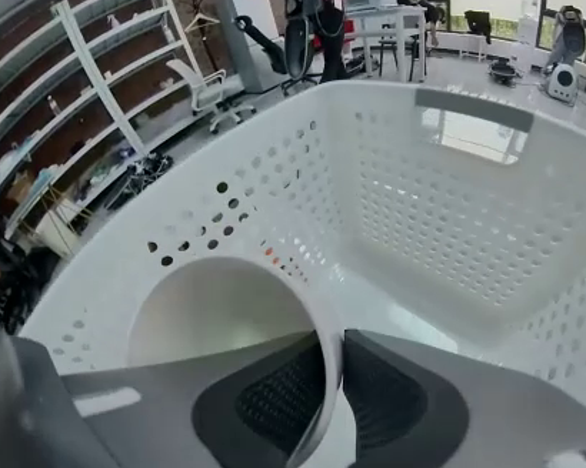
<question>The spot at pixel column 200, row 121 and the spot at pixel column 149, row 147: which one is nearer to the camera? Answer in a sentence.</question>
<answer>That would be the spot at pixel column 149, row 147.</answer>
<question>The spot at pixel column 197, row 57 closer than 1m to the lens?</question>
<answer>No.</answer>
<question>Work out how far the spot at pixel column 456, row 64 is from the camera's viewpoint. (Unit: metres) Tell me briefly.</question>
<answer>Roughly 2.03m from the viewpoint.</answer>
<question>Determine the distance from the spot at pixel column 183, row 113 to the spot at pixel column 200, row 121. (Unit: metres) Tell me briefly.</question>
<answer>Best guess: 0.30m.</answer>
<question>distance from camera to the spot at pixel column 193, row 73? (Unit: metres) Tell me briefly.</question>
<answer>Close to 1.99m.</answer>
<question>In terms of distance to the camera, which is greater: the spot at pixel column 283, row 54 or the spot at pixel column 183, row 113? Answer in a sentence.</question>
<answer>The spot at pixel column 183, row 113 lies farther out.</answer>
